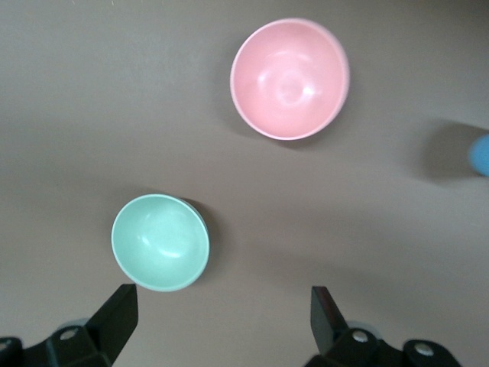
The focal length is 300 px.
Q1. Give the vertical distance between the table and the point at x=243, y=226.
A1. Its height is 0.000 meters.

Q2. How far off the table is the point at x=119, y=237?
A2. It's 0.039 meters up.

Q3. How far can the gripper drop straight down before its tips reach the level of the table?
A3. I'd estimate 0.267 meters.

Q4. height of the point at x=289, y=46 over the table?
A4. It's 0.025 meters up.

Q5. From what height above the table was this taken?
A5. The camera is at 0.417 meters.

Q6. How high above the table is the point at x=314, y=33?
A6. Its height is 0.044 meters.

